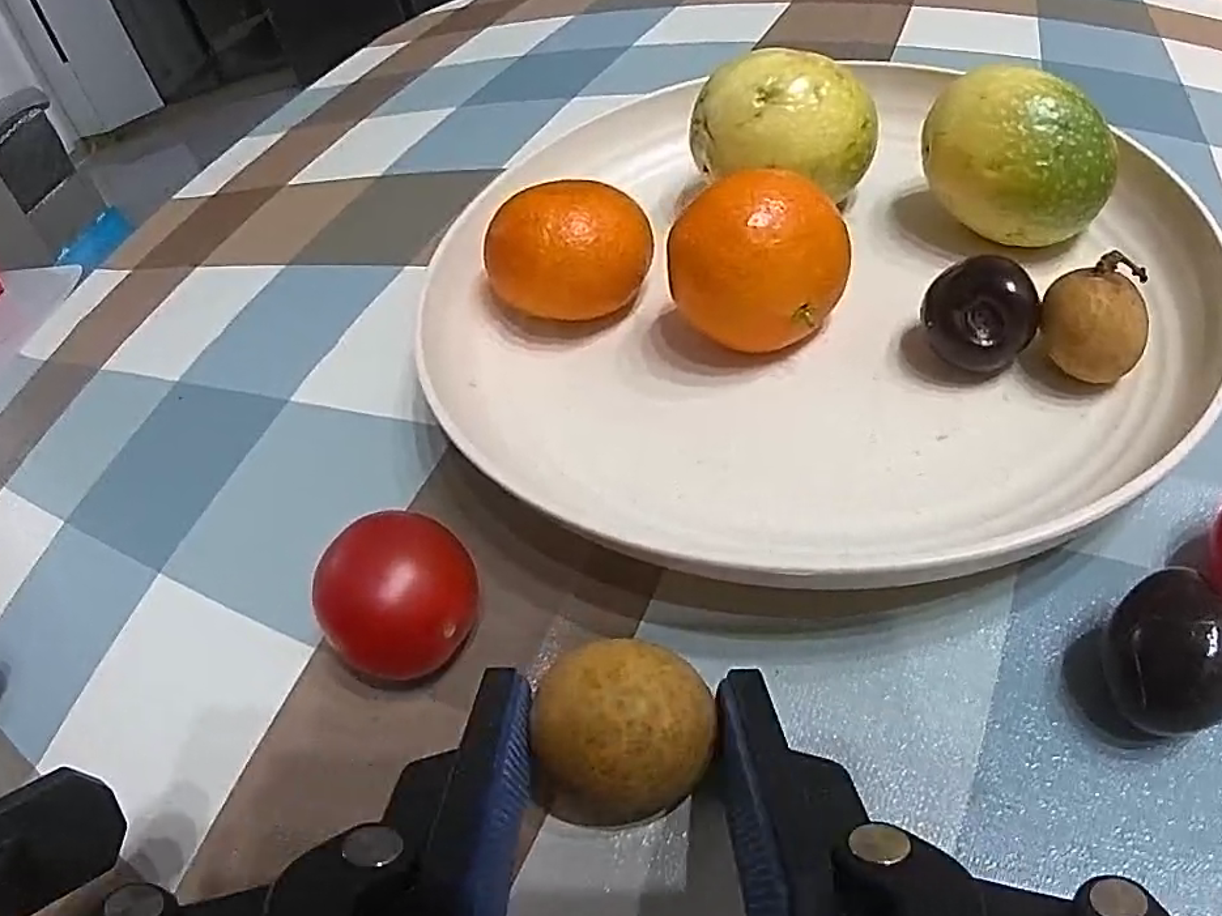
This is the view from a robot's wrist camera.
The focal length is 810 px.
Query: Which way does the dark purple round fruit located at 984,301 have to go in the picture to reach the red tomato located at 396,584? Up or down?
Result: Down.
Query: Is the red tomato located at 396,584 narrower than a width of 0.06 m?
Result: Yes.
Query: So if the red tomato located at 396,584 were to go to where the cream plate located at 846,460 is, what's that move in the camera's left/right, up/down and forward/back? (Unit: m)
Result: Right: 0.08 m, then up: 0.02 m, then forward: 0.02 m.
Query: To place the red tomato located at 396,584 at the dark purple round fruit located at 984,301, which direction across the image would it travel, left or right?
Result: Right.
